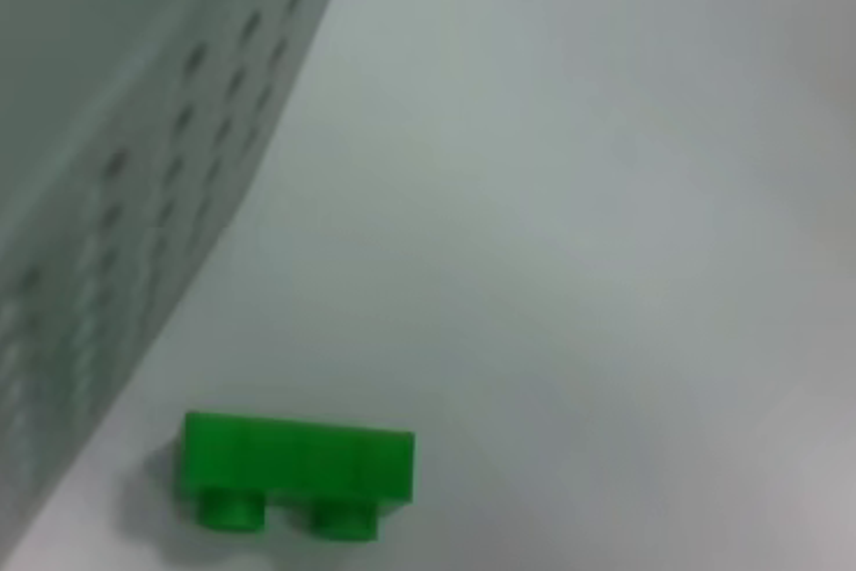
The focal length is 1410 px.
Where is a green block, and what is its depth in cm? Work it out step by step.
Location: (342, 474)
Endpoints: (179, 469), (412, 489)
Size in the image = √((412 − 179)² + (489 − 469)²) = 234 px
True size ≈ 3.1 cm
Distance = focal length × true size / size in the image = 1410 × 3.1 / 234 = 18.7 cm
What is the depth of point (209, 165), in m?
0.137
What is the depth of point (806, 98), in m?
0.238
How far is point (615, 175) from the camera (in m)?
0.228
